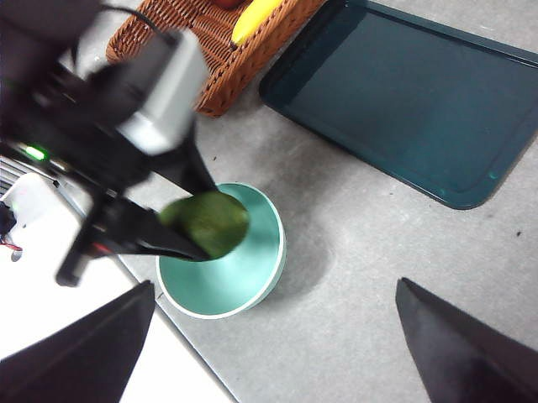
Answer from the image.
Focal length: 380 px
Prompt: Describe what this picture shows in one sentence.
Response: A black robotic gripper holds a green object over a mint-green bowl on a grey surface, with a dark tray and a wicker basket holding a yellow item nearby.

Prompt: is the avocado near (206,222) thinner than 10 centimetres across
Return a boolean.
Response: true

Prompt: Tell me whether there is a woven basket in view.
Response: Yes, there is a woven basket in view.

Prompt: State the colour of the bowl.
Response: The bowl is mint green.

Prompt: From the camera, how far is the dark flat tray near (403,101)?
Response: 37.5 centimetres

